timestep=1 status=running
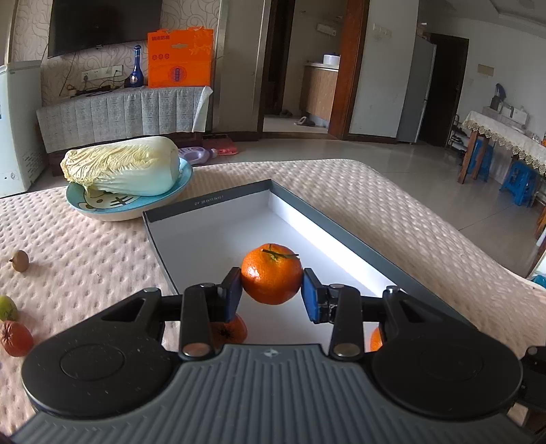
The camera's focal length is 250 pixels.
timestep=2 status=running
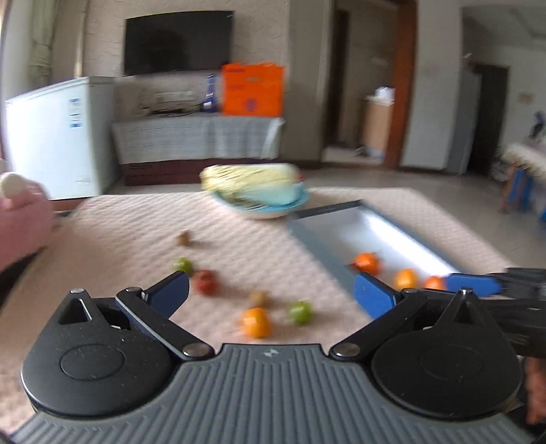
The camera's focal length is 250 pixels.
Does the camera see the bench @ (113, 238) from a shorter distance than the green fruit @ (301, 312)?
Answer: No
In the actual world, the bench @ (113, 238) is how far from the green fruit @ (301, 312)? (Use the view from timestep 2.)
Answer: 0.344 m
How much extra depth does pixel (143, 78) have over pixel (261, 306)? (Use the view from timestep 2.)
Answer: 1.422 m
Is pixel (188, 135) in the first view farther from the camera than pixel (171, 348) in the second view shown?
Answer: Yes
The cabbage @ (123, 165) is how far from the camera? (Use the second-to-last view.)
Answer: 0.296 m
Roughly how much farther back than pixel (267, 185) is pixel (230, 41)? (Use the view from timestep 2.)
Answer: 1.172 m
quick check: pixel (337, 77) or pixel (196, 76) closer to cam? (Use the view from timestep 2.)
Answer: Pixel (196, 76)
